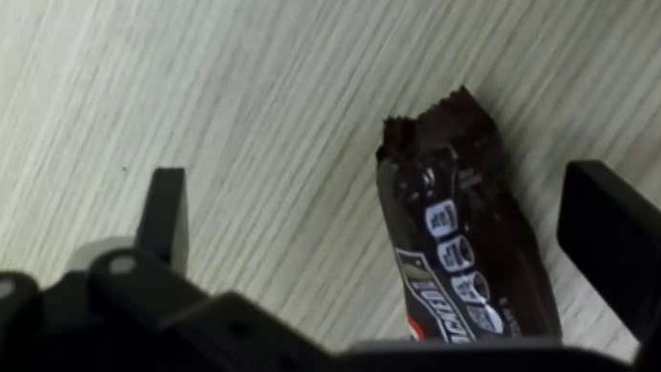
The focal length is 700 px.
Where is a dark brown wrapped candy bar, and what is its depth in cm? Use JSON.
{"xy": [465, 244], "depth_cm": 16.6}
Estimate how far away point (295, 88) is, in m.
0.195
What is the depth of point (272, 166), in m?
0.200
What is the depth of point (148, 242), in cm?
12.6
